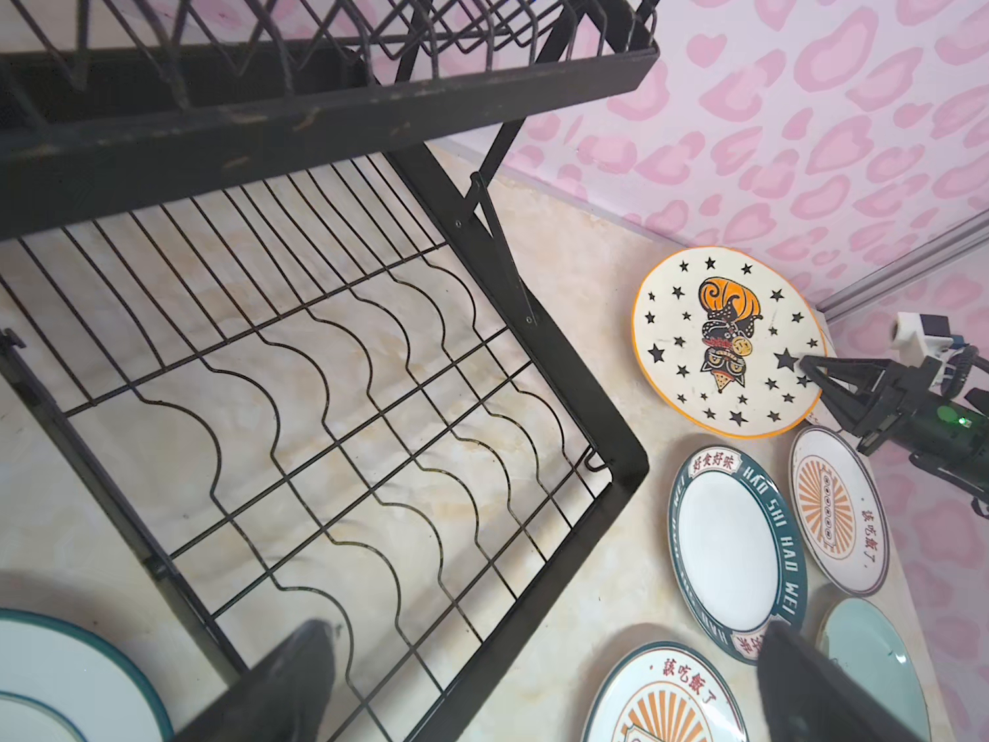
Q1. The rack seen at x=270, y=335 sideways from the fingers: how far in cm? A rough figure will do.
A1. 18 cm left

Q2. How far in front of the tool tip does the rack seen at x=270, y=335 sit along the tool axis, ignoring sideways offset in cm? A rough figure will do.
A2. Roughly 22 cm

